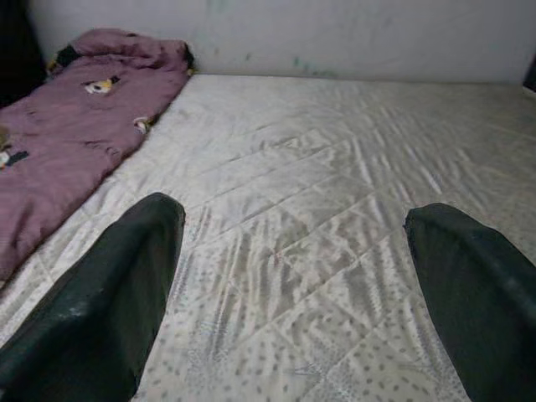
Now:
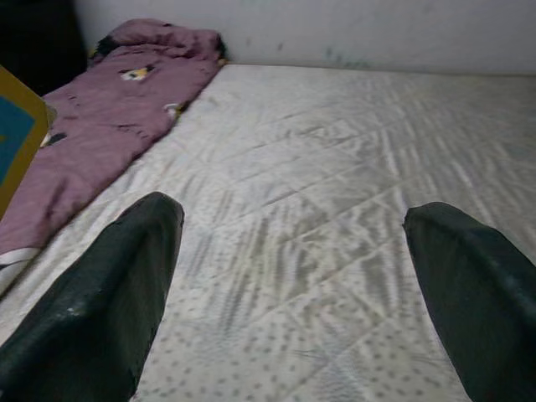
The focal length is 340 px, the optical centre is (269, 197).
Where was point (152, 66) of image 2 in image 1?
[118, 78]
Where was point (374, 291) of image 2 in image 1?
[359, 303]
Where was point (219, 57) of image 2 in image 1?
[187, 67]
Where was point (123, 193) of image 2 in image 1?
[96, 214]
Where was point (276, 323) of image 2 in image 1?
[266, 343]
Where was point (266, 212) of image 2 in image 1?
[246, 227]
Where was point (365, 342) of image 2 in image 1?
[354, 354]
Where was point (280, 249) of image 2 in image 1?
[263, 265]
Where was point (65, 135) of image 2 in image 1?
[27, 154]
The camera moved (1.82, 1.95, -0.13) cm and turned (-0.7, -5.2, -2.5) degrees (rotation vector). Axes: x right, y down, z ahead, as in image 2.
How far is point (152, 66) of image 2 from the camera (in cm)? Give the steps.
In image 1: (118, 78)
Lens distortion: small
Corrected for the turn = (118, 78) rotated by (0.7, 5.2, 2.5) degrees = (158, 72)
Shift in x = 158 - 152 = 6 px, too small to triangulate
Estimated depth ≈ 116.8 cm
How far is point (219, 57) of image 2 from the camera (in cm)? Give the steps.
In image 1: (187, 67)
Lens distortion: small
Corrected for the turn = (187, 67) rotated by (0.7, 5.2, 2.5) degrees = (224, 62)
Shift in x = 224 - 219 = 5 px, too small to triangulate
Estimated depth ≈ 125.6 cm
